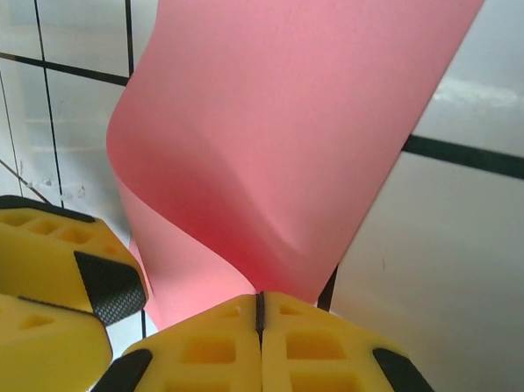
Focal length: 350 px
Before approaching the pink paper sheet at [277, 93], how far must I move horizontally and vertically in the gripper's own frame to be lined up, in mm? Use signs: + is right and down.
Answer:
4, -53
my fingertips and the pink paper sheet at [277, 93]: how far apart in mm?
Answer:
59
